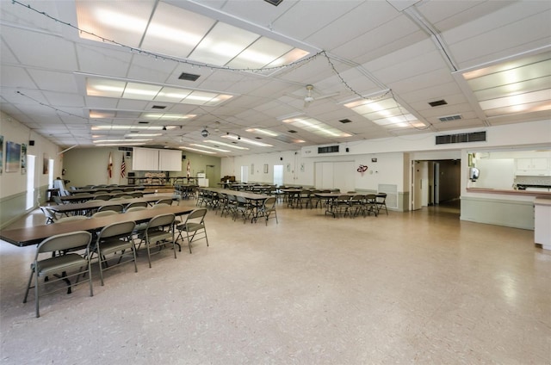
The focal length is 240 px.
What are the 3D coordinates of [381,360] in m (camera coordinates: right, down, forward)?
(0.82, 1.38, 1.85)

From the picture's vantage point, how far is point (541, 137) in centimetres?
605

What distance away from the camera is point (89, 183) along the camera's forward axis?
627 inches

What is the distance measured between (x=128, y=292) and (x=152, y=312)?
64 centimetres

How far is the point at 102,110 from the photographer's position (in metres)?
6.36

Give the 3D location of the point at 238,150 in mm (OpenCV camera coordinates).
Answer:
(-2632, -2269, 16797)

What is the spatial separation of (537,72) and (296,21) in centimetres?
443

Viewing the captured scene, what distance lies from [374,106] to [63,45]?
6.36 meters

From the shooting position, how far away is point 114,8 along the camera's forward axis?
2.57 m

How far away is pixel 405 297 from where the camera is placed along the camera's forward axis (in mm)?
2797

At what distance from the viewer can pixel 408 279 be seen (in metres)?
3.28

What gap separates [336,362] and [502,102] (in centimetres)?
664

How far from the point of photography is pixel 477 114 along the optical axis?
20.0 ft

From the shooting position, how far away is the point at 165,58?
364cm

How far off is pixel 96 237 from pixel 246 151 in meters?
13.8

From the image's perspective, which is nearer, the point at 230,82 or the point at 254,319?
the point at 254,319

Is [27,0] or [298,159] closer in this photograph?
[27,0]

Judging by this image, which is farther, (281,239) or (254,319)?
(281,239)

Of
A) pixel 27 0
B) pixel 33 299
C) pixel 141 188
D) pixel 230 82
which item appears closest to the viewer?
pixel 27 0

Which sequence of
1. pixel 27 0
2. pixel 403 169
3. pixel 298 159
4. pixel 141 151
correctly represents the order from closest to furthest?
pixel 27 0, pixel 403 169, pixel 298 159, pixel 141 151

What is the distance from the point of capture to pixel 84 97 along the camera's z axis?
16.7ft

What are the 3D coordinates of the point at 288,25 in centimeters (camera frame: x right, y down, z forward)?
(17, -198, 301)

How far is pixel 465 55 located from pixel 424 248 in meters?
3.43
